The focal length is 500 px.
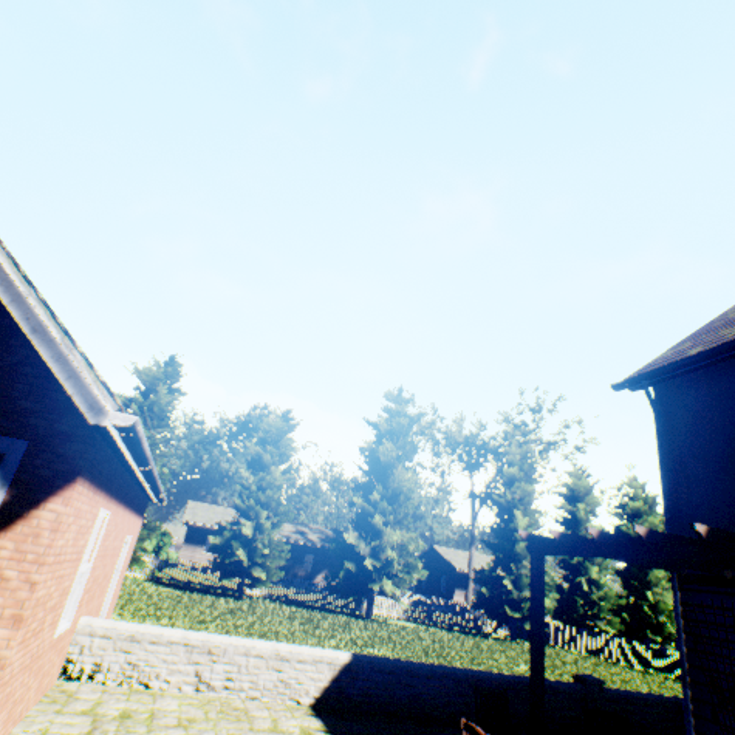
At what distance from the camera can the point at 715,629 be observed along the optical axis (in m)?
8.54

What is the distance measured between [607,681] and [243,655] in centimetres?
1652

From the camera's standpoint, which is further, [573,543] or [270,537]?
[270,537]

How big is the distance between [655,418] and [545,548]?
14.0 feet

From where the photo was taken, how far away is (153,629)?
8.54m

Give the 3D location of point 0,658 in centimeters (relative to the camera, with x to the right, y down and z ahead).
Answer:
(-337, 265, 471)

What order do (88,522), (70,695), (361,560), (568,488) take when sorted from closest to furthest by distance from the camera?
1. (88,522)
2. (70,695)
3. (361,560)
4. (568,488)

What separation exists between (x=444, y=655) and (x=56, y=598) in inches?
640

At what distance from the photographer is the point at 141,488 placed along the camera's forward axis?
1116 centimetres

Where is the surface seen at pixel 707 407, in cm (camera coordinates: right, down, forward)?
(643, 73, 951)

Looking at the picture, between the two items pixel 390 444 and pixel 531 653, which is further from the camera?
pixel 390 444

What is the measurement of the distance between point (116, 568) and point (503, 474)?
1099 inches

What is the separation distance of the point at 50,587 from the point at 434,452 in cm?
5176

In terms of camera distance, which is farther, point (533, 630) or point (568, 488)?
point (568, 488)

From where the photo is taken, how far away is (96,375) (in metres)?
5.11

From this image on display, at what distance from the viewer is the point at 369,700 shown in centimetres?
927

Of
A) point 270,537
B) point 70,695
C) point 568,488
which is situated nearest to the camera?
point 70,695

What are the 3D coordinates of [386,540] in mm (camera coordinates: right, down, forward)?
(1084, 10224, 30391)

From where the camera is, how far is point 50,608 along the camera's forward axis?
5.83 metres

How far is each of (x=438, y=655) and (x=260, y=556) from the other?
12.2m

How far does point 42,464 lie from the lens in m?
5.25

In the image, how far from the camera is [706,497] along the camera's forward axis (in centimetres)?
918

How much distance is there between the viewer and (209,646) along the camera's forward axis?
869 cm
